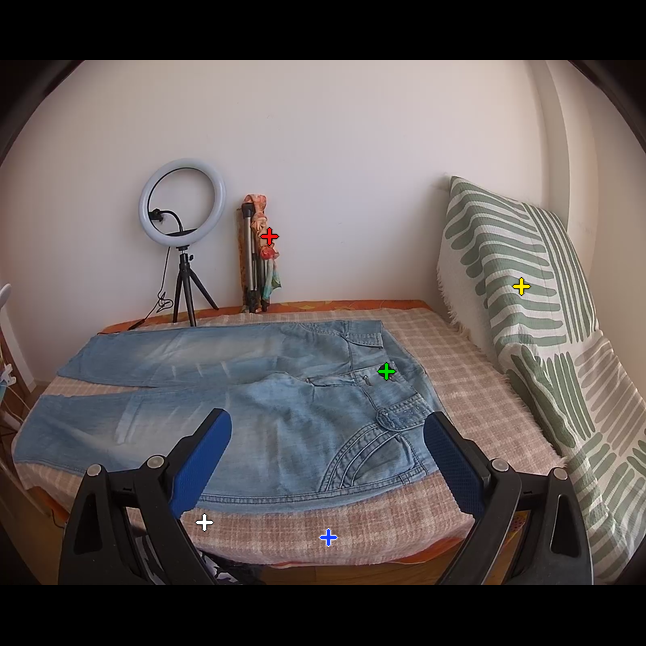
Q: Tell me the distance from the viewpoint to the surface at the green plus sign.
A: approximately 42.9 cm
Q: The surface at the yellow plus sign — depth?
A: approximately 45.8 cm
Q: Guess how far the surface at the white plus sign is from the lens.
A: approximately 20.9 cm
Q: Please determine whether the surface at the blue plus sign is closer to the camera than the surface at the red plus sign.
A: yep
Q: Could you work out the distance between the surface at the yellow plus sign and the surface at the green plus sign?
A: approximately 41.1 cm
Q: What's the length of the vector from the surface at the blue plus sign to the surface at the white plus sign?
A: approximately 14.6 cm
